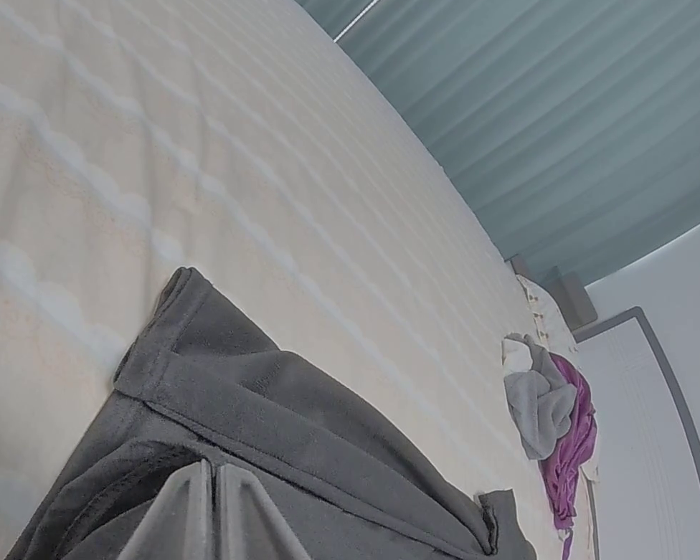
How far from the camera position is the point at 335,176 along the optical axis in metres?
0.46

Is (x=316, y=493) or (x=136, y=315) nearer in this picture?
(x=136, y=315)

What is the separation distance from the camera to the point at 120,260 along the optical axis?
167 mm

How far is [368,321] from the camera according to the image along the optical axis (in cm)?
35.9

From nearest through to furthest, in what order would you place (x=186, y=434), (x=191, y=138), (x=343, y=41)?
1. (x=186, y=434)
2. (x=191, y=138)
3. (x=343, y=41)

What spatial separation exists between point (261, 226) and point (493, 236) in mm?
1829

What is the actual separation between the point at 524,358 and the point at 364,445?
62.1cm

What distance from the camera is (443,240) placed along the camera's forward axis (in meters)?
0.78

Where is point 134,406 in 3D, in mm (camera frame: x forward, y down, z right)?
(137, 57, -90)

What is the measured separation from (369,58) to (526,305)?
45.37 inches

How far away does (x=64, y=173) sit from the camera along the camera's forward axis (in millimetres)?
157

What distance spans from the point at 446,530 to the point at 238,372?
0.24 metres

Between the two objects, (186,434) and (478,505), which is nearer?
(186,434)

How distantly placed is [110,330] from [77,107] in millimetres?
157

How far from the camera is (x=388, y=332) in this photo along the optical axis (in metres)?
0.38

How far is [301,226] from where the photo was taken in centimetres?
33.7

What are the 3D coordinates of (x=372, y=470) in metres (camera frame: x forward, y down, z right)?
(0.229, 0.120, 0.020)

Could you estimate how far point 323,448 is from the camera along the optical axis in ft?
0.66

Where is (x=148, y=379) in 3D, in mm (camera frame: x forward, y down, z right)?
(142, 44, -85)

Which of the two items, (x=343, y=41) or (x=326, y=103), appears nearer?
(x=326, y=103)

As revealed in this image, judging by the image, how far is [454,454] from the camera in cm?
39.6

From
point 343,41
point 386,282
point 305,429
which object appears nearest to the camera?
point 305,429

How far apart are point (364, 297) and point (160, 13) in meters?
0.39
